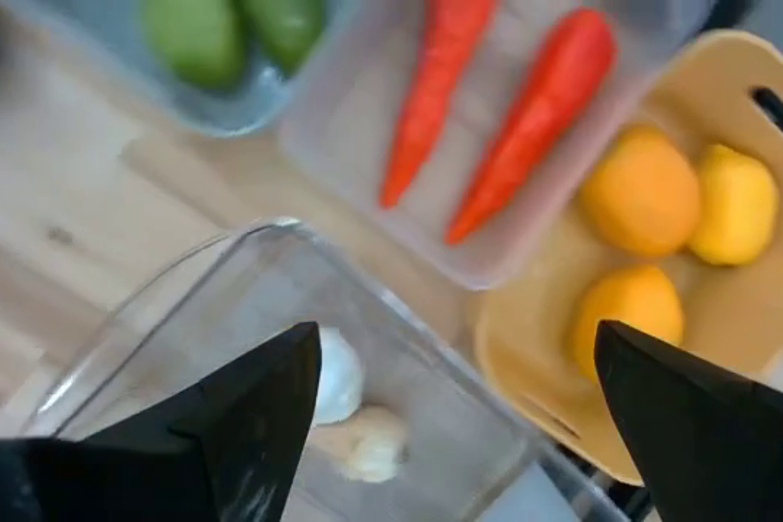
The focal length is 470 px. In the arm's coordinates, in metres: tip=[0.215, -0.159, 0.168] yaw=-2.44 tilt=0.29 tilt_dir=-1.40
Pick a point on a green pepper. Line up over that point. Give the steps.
Green pepper: at (282, 31)
Where the gripper would land: (391, 261)
Error right in the picture ≈ -0.055 m
Error up in the picture ≈ 0.112 m
Picture right, in the arm's axes = (cos(yaw), sin(yaw)) = (cos(-2.44), sin(-2.44)) = (-0.764, -0.645)
Picture up, in the arm's axes = (-sin(yaw), cos(yaw)) = (0.645, -0.764)
Move = error right * picture right + error up * picture up = -0.055 * (-0.764, -0.645) + 0.112 * (0.645, -0.764) = (0.114, -0.050) m
Goal = tip + move = (0.215, -0.159) + (0.114, -0.050) = (0.329, -0.209) m
Distance to move = sqrt(0.114^2 + (-0.050)^2) = 0.124 m
Lined up before moving (within 0.02 m)? 0.124 >= 0.02, so no
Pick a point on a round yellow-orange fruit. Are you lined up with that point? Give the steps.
Round yellow-orange fruit: at (638, 190)
Where the gripper would land: (391, 261)
Error right in the picture ≈ 0.125 m
Error up in the picture ≈ 0.042 m
Picture right, in the arm's axes = (cos(yaw), sin(yaw)) = (cos(-2.44), sin(-2.44)) = (-0.764, -0.645)
Picture up, in the arm's axes = (-sin(yaw), cos(yaw)) = (0.645, -0.764)
Move = error right * picture right + error up * picture up = 0.125 * (-0.764, -0.645) + 0.042 * (0.645, -0.764) = (-0.068, -0.113) m
Goal = tip + move = (0.215, -0.159) + (-0.068, -0.113) = (0.147, -0.272) m
Distance to move = sqrt((-0.068)^2 + (-0.113)^2) = 0.132 m
Lined up (within 0.02 m)? 0.132 >= 0.02, so no
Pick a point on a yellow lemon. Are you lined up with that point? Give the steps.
Yellow lemon: at (732, 234)
Where the gripper would land: (391, 261)
Error right in the picture ≈ 0.188 m
Error up in the picture ≈ 0.019 m
Picture right, in the arm's axes = (cos(yaw), sin(yaw)) = (cos(-2.44), sin(-2.44)) = (-0.764, -0.645)
Picture up, in the arm's axes = (-sin(yaw), cos(yaw)) = (0.645, -0.764)
Move = error right * picture right + error up * picture up = 0.188 * (-0.764, -0.645) + 0.019 * (0.645, -0.764) = (-0.131, -0.136) m
Goal = tip + move = (0.215, -0.159) + (-0.131, -0.136) = (0.084, -0.295) m
Distance to move = sqrt((-0.131)^2 + (-0.136)^2) = 0.189 m
Lined up (within 0.02 m)? 0.189 >= 0.02, so no
